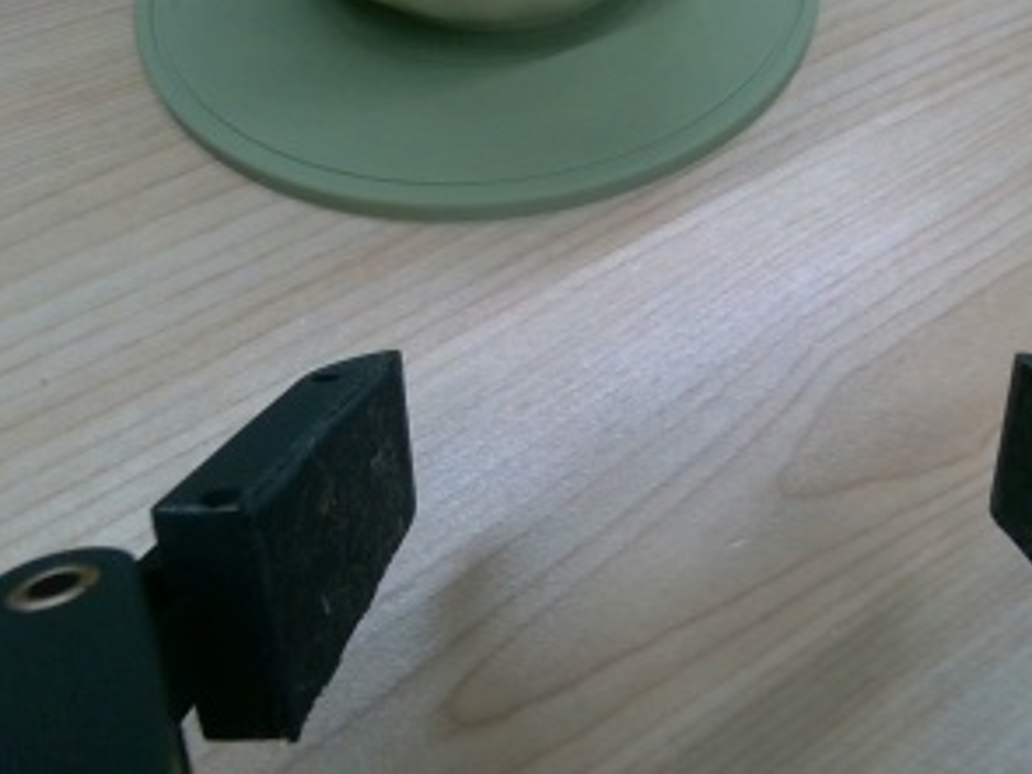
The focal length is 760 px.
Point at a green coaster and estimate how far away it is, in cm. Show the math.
Pixel: (397, 117)
Endpoints: (148, 75), (788, 75)
Size in pixels = 788 - 148 = 640 px
Real size ~ 13.5 cm
Depth = focal length * real size / size in pixels = 760 * 13.5 / 640 = 16.0 cm
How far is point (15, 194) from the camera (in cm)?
14.7
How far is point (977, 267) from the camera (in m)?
0.142
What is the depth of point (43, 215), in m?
0.144
